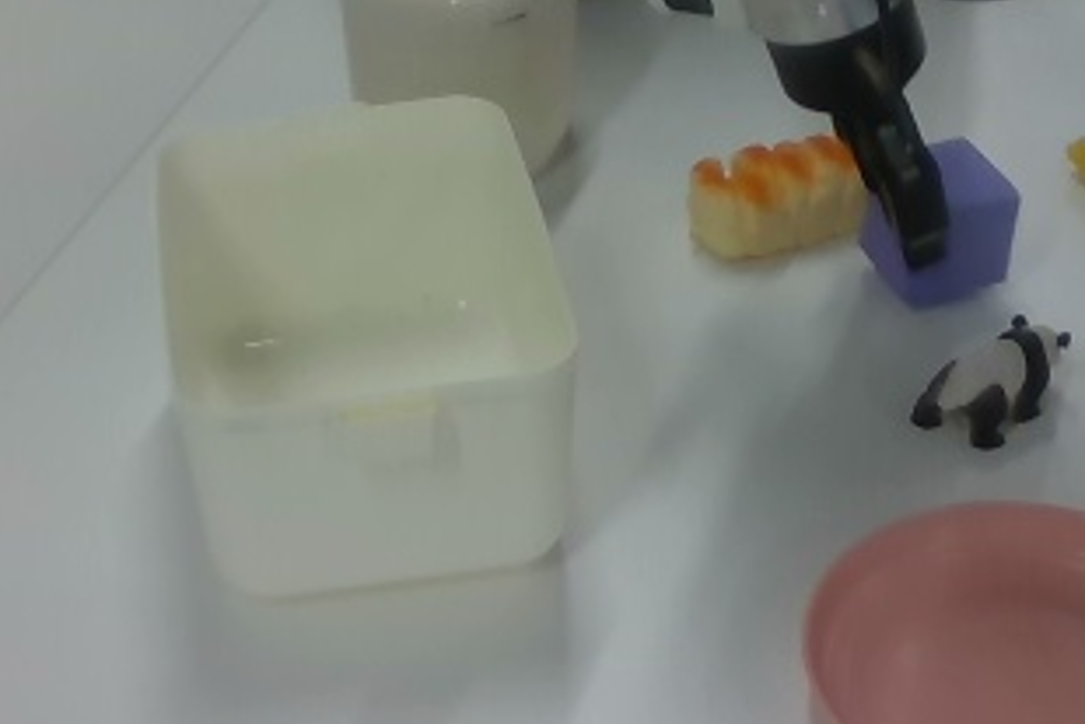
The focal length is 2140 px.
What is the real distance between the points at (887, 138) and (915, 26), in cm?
5.8
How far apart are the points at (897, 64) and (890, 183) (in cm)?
5.8
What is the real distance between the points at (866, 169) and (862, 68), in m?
0.076
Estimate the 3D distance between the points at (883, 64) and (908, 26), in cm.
2.2
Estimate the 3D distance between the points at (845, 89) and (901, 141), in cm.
4.3
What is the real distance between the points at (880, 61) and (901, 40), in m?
0.014
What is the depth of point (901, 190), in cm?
105.0
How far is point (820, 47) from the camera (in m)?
1.032
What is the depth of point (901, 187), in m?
1.050
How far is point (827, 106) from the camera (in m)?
1.056
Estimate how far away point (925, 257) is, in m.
1.127
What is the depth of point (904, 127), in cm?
106.1
